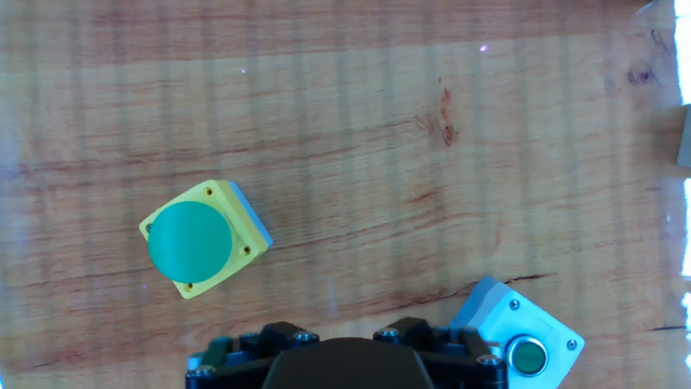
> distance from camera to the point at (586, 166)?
Estimated at 44.2 cm.
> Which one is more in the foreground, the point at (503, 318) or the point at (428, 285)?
The point at (503, 318) is in front.
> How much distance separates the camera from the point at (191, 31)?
Its depth is about 44.2 cm.
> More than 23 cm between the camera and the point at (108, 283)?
Yep
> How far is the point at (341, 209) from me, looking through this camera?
Depth: 44.4 cm.
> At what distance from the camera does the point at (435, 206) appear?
I'd estimate 44.4 cm.
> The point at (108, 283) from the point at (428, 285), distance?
The distance is about 29.0 cm.
